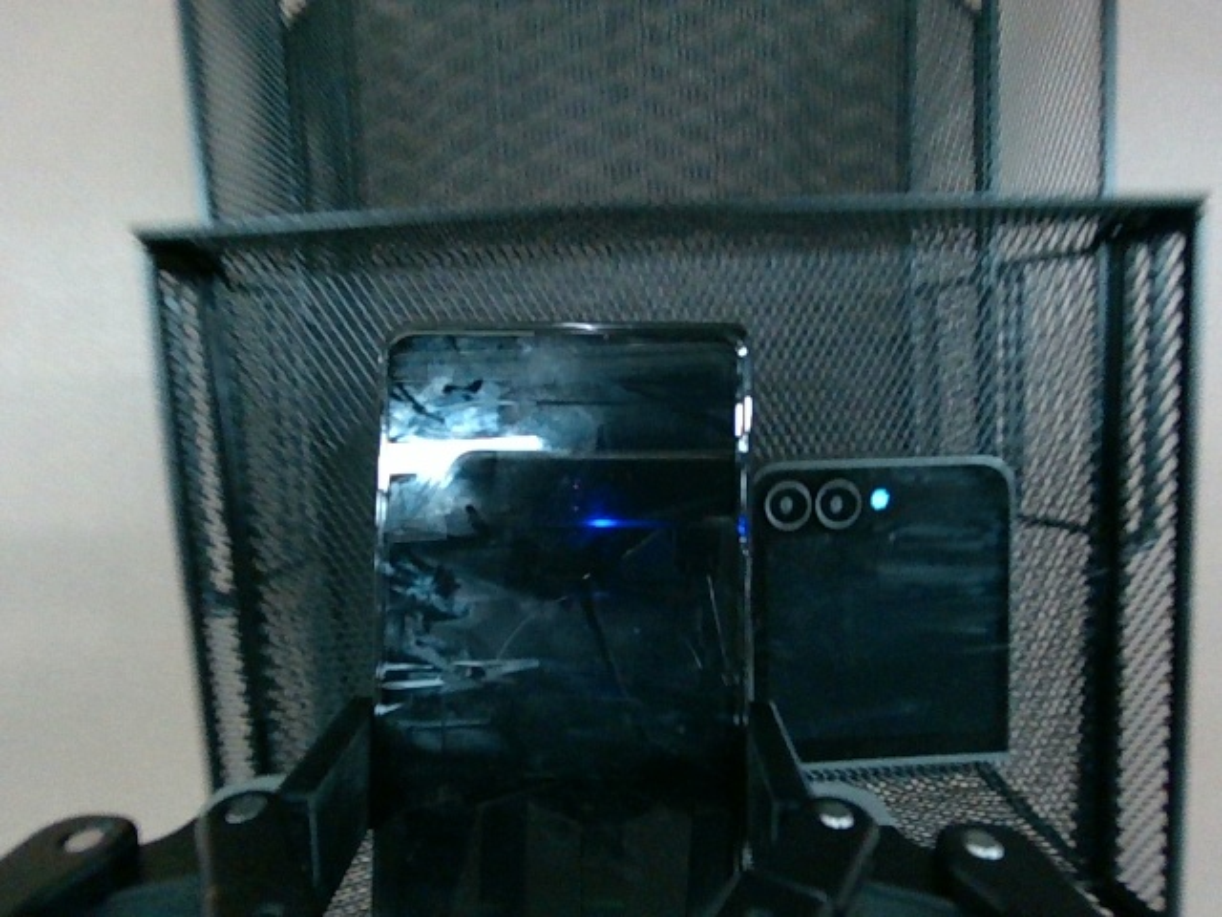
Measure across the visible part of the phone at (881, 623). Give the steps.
Real size ≈ 7.9 cm
Edge pixels: (881, 461), (881, 759)
Size in pixels = 759 - 461 = 298 px
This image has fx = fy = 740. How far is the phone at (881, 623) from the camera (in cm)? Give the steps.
Distance = focal length × real size / size in pixels = 740 × 7.9 / 298 = 19.6 cm
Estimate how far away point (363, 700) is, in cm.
14.8
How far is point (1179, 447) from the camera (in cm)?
19.0
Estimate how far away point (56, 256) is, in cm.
30.3
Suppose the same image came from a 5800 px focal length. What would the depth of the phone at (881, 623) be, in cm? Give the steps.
Distance = focal length × real size / size in pixels = 5800 × 7.9 / 298 = 153.8 cm
